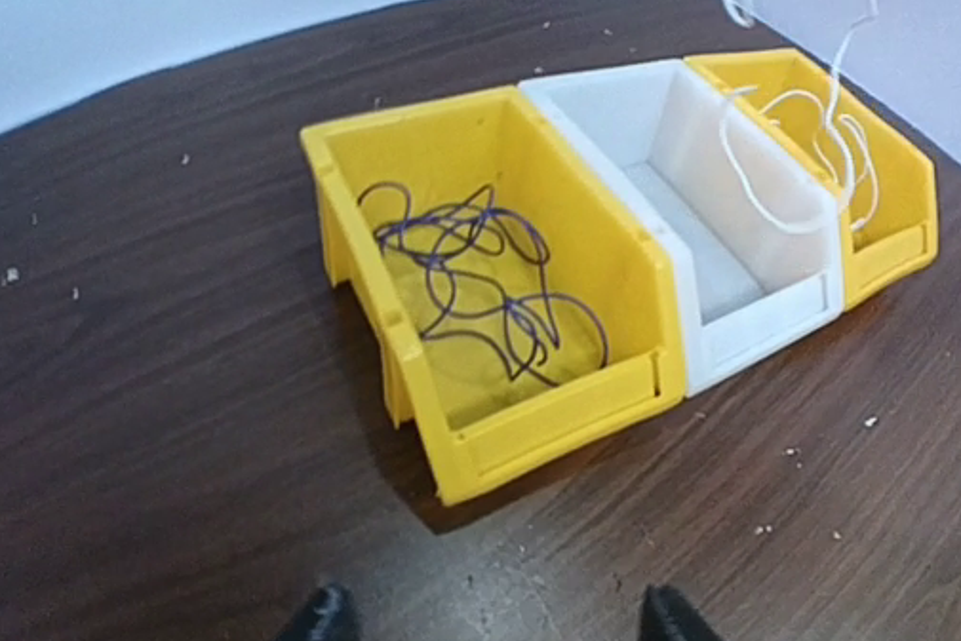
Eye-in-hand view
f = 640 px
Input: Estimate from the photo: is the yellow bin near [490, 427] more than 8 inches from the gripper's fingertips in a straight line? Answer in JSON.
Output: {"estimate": false}
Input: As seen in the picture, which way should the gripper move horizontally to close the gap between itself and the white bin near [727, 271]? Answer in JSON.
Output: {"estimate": "right"}
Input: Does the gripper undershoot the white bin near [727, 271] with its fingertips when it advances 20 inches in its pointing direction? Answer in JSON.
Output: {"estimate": false}
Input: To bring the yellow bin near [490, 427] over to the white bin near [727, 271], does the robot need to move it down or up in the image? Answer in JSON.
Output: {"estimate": "up"}
